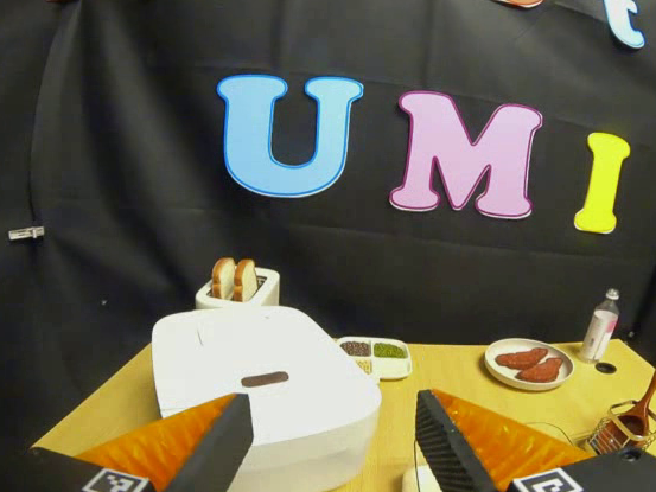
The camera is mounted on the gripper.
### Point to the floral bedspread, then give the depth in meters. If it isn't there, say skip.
skip

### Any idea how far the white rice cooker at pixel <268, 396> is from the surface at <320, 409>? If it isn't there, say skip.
0.052 metres

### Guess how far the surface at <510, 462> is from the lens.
0.083 metres

